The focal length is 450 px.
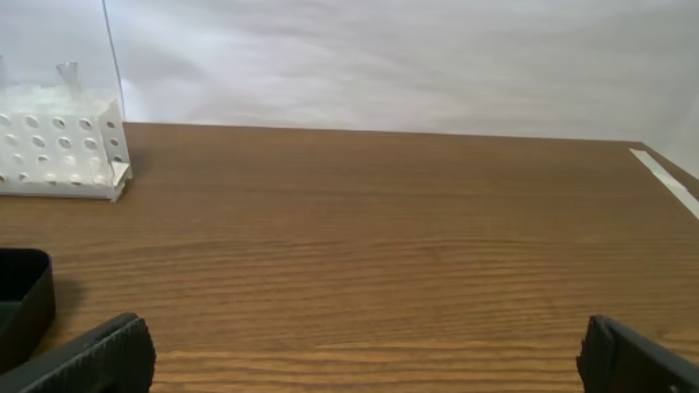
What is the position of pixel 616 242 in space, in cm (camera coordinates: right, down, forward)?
(28.1, 4.9, 45.5)

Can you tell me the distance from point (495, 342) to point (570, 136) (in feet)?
1.535

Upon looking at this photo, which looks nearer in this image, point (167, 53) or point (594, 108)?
point (167, 53)

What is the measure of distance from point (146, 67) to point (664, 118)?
2.481ft

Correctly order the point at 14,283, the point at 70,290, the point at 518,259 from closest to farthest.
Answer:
the point at 14,283 → the point at 70,290 → the point at 518,259

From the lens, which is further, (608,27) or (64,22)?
(608,27)

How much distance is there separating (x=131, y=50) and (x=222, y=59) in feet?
0.350

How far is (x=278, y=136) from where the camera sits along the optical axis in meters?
0.602

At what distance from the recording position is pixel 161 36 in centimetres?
54.6

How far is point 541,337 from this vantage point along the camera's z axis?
13.16 inches

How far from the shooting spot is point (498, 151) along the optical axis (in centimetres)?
62.6

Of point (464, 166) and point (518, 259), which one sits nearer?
point (518, 259)

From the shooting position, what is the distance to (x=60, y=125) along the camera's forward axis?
40.7 centimetres

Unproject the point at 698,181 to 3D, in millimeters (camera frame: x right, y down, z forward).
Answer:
(489, -21, 603)

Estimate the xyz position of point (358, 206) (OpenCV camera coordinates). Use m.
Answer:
(0.010, 0.010, 0.473)

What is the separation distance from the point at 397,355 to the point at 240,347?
4.31 inches

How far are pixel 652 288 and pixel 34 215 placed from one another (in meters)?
0.570

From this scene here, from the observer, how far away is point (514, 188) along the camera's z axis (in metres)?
0.535

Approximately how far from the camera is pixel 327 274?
1.240 feet

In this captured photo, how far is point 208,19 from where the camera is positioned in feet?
1.775

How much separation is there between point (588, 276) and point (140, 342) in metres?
0.408

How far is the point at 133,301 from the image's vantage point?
1.096 ft

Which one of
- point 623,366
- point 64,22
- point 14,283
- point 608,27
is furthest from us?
point 608,27
